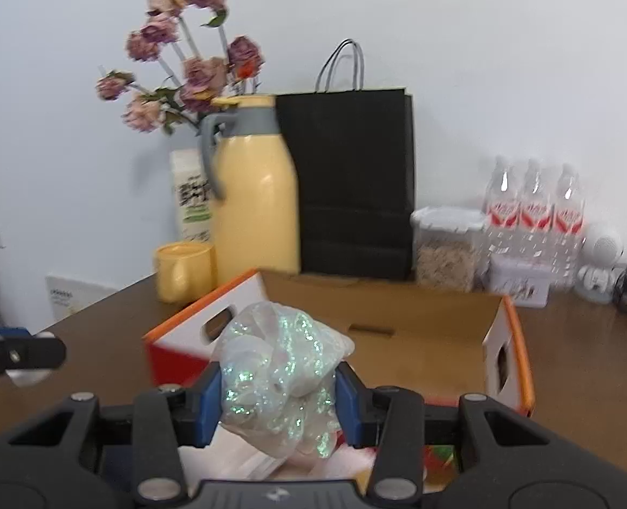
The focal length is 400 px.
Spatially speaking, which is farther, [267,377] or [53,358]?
[53,358]

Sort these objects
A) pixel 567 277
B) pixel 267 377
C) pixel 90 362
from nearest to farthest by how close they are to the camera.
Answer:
pixel 267 377, pixel 90 362, pixel 567 277

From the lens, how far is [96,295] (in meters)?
1.127

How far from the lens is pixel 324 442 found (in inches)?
5.16

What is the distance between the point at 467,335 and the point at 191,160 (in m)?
0.547

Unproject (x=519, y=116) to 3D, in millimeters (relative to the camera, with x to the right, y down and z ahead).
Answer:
(374, -251, 624)

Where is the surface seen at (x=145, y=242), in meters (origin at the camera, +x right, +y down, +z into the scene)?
(-0.443, -0.034, 1.000)

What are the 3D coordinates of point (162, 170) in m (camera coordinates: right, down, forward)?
(-0.367, -0.212, 0.923)

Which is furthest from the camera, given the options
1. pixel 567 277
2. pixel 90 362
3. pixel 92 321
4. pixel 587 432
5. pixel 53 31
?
pixel 53 31

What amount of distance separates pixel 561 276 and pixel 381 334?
39.2 cm

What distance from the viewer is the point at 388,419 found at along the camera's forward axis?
82 millimetres

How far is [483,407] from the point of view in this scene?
0.083m

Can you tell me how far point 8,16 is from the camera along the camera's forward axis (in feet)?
3.293

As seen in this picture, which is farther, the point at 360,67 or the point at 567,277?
the point at 360,67

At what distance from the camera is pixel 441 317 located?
1.533ft

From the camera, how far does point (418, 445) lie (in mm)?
69

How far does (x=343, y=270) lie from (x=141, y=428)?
634mm

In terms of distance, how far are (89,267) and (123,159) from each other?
38.7 centimetres

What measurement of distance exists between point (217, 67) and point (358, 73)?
267 mm

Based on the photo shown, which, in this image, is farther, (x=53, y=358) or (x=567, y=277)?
(x=567, y=277)

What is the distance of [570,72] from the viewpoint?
564 millimetres

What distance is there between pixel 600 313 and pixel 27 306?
183.5 centimetres

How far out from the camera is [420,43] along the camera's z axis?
651 millimetres
